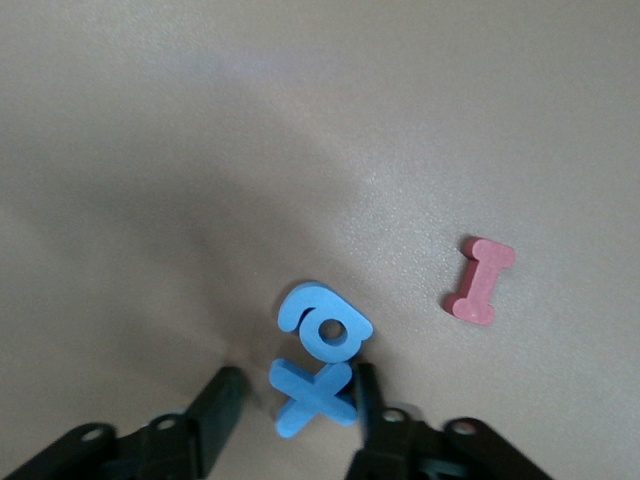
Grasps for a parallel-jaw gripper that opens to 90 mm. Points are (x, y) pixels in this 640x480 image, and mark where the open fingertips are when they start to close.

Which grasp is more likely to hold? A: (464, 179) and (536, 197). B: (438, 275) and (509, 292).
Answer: B

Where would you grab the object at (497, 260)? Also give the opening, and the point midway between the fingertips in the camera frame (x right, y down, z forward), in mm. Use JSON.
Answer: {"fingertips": [[459, 336], [484, 217]], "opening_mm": 48, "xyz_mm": [59, 14, 152]}

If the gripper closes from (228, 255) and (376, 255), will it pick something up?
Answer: No

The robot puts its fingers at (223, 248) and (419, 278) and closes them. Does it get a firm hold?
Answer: No

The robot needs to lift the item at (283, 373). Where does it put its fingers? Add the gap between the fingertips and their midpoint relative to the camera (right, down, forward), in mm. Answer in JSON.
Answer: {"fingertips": [[263, 449], [371, 280]], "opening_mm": 81, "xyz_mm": [-2, 49, 152]}

